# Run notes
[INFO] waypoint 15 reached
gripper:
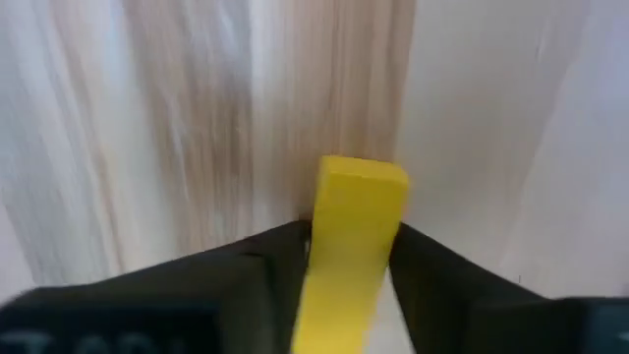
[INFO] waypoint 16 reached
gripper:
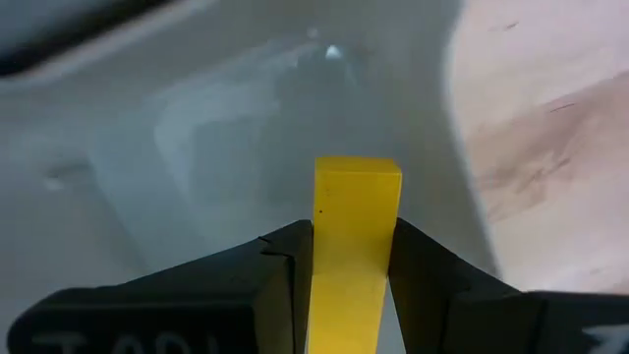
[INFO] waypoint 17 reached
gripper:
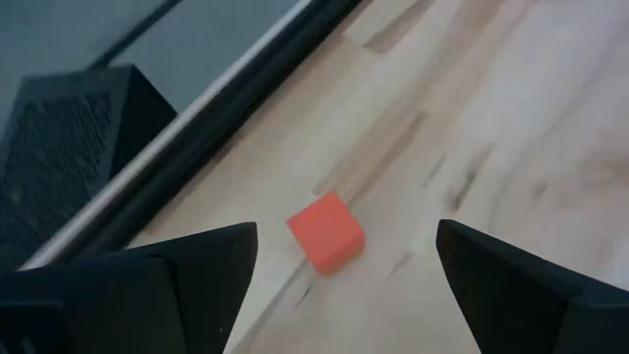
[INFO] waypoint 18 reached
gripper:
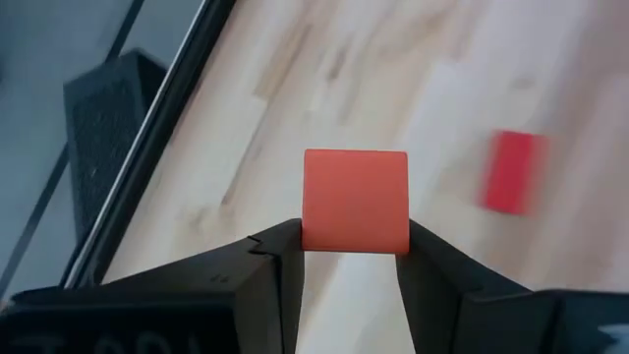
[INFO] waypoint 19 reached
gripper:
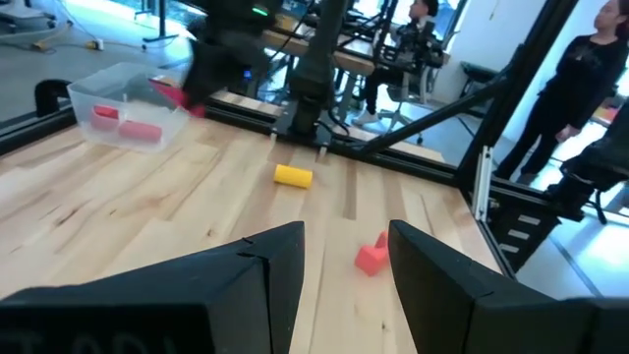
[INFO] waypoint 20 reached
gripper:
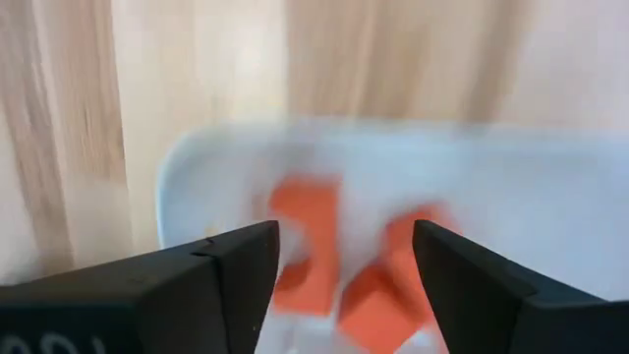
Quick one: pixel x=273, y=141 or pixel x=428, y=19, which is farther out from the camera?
Pixel x=273, y=141.

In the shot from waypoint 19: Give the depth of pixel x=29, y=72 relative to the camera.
2.442 m.

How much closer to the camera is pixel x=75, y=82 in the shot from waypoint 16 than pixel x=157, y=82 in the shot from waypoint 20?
0.033 m.

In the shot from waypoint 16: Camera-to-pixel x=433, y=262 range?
0.074 m.

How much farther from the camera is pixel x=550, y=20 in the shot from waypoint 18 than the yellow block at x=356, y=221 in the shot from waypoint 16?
0.158 m.

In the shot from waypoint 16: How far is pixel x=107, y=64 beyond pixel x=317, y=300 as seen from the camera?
0.023 m.

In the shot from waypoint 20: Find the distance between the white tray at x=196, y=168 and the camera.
0.174 m.

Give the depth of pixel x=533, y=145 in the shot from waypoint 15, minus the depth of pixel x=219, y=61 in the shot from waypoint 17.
-1.236 m.

